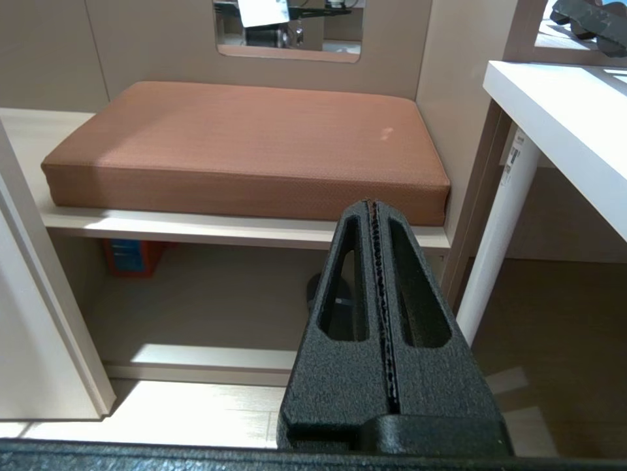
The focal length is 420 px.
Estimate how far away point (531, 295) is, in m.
1.188
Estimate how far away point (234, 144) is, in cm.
75.3
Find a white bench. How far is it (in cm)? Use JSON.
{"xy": [615, 170], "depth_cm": 30.1}
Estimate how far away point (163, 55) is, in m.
0.997
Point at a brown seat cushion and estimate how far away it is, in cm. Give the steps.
Pixel: (249, 144)
Opposite edges: (63, 141), (441, 161)
Size in pixels = sqrt((441 - 63)**2 + (161 - 141)**2) = 379 px
Physical size ~ 65.5 cm
Distance from the camera = focal length * physical size / size in pixels = 420 * 65.5 / 379 = 72.6 cm
